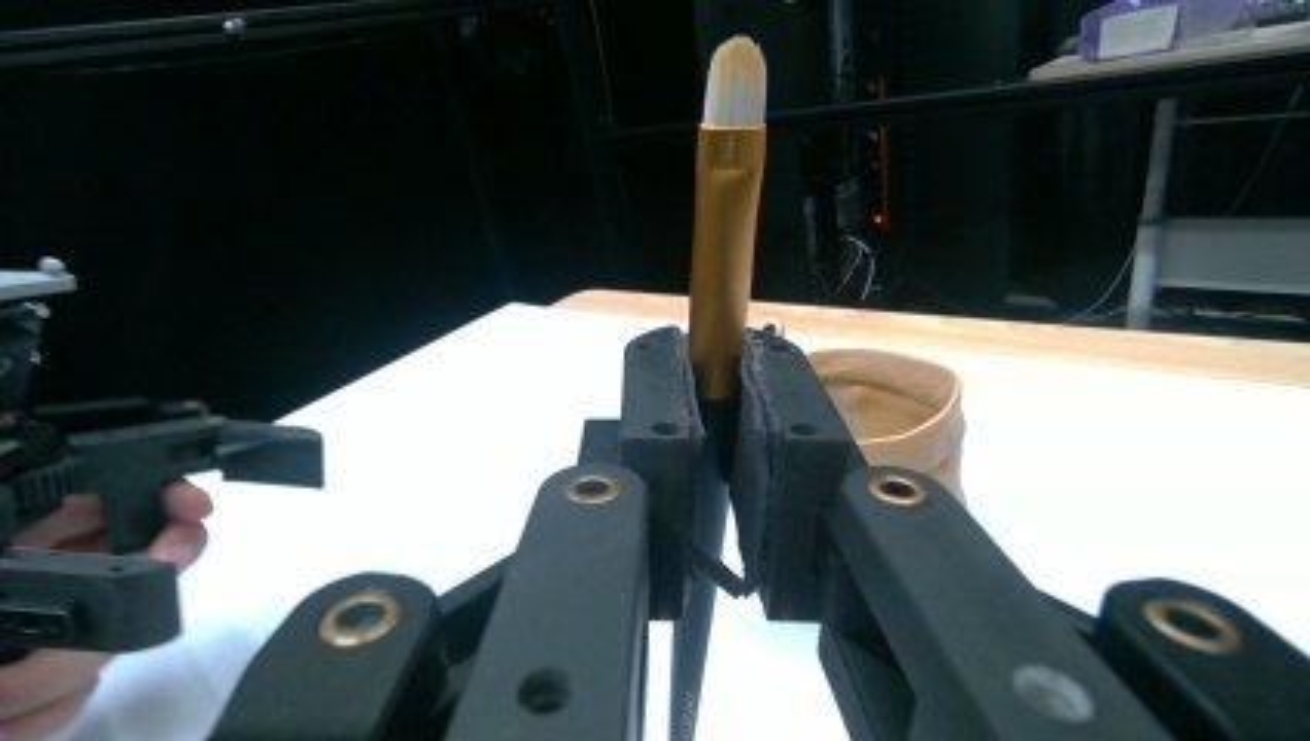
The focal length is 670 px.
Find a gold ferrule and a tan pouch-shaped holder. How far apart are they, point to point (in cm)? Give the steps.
Gold ferrule: at (730, 146), depth ~ 9.1 cm
Tan pouch-shaped holder: at (894, 393), depth ~ 26.5 cm
Gap in the image plane ~ 9.3 cm
Depth gap = 26.5 - 9.1 = 17.4 cm
Distance = sqrt(gap in the image plane**2 + depth gap**2) = sqrt(9.3**2 + 17.4**2) = 19.7 cm
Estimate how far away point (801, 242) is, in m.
1.59
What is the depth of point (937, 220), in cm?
169.1
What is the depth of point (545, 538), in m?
0.06
